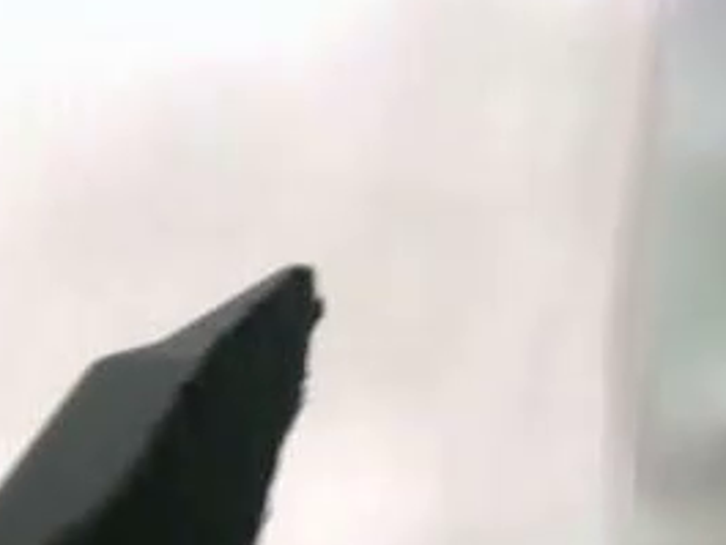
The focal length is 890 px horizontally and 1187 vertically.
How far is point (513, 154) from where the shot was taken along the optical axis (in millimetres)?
409

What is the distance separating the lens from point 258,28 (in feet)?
1.270

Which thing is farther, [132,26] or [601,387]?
[601,387]

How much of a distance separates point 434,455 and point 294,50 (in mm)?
205

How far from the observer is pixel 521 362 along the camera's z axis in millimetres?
474

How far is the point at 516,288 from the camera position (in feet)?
1.474

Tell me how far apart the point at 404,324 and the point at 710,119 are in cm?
18.3

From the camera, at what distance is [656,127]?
35.1cm

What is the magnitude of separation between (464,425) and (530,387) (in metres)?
0.043

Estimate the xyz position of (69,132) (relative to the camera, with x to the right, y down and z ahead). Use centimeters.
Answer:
(-12.1, -4.4, 42.0)

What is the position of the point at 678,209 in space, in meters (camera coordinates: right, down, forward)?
(0.134, -0.020, 0.364)

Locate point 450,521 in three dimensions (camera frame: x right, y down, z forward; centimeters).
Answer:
(5.5, 11.5, 54.6)

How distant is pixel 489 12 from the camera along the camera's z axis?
0.375 m

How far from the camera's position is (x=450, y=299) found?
0.456m

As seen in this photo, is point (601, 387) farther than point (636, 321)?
Yes

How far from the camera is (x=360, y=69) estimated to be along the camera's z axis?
393mm

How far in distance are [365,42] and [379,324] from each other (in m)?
0.122

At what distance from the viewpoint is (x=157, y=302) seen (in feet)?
1.531

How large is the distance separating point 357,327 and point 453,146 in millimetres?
98

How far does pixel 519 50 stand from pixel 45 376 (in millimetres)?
276
